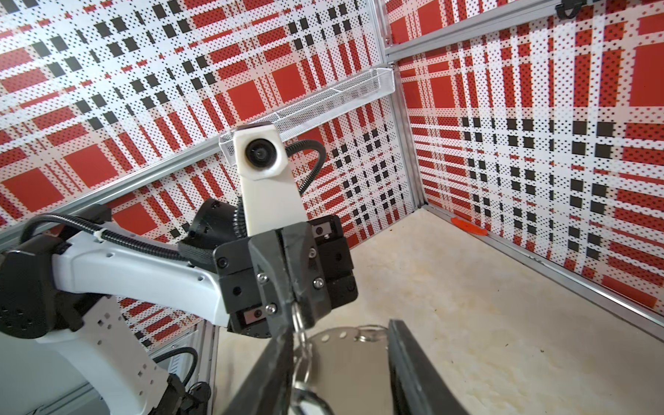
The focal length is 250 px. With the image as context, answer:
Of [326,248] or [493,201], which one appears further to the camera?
[493,201]

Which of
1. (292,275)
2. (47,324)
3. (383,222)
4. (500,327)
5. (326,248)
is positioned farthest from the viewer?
(383,222)

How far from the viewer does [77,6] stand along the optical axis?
1.589 feet

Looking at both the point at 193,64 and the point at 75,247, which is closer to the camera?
the point at 75,247

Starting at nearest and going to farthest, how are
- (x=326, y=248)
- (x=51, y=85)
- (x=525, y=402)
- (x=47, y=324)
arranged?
(x=326, y=248) < (x=47, y=324) < (x=525, y=402) < (x=51, y=85)

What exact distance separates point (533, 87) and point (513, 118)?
0.065m

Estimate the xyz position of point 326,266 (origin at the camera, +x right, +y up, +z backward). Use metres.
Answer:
(-0.004, -0.045, -0.207)

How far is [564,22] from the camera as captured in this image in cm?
33.5

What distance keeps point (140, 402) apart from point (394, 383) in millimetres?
454

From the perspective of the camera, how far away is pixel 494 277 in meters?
0.533

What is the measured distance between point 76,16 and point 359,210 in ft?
2.517

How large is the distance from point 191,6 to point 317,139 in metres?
0.389

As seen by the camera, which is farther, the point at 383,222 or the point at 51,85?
the point at 383,222

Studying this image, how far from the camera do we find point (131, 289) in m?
0.279

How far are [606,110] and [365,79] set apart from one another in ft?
1.577

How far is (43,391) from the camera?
0.705 m

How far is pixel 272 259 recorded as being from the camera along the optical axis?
155 mm

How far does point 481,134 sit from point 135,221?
0.845 meters

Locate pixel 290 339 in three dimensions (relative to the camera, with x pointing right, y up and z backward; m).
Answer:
(-0.014, -0.044, -0.090)

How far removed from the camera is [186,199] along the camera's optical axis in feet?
2.128

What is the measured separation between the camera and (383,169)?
820 mm

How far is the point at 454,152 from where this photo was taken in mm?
654

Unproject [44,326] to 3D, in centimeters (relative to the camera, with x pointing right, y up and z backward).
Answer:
(-30.0, -11.6, -27.4)
